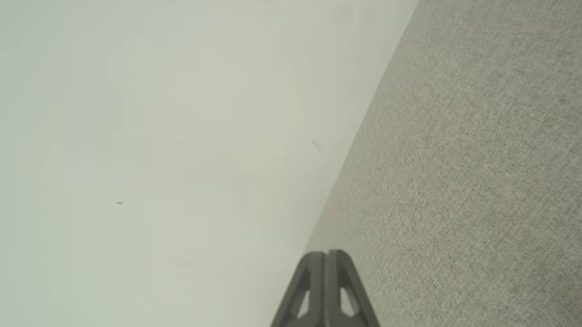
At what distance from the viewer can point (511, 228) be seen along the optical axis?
0.181 m

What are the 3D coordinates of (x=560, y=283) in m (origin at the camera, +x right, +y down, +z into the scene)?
(0.106, 0.045, 0.146)

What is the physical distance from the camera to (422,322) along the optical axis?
0.711ft

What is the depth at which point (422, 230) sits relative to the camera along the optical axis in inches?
9.95

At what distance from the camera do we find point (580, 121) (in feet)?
0.557

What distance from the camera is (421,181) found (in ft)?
0.896

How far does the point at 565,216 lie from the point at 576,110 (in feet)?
0.161

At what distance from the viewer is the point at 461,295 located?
0.194 metres

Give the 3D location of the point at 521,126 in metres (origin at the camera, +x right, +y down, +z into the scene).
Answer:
(0.115, -0.020, 0.203)

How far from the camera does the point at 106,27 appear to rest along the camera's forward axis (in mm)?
443

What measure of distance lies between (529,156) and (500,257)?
50 mm

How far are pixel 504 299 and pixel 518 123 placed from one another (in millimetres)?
91

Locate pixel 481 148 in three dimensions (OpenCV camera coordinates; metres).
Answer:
(0.106, -0.009, 0.226)

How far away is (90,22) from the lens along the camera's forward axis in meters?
0.443

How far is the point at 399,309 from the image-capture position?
24.3 cm

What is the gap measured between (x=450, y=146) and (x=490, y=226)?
7.5 centimetres

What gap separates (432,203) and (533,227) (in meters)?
0.084
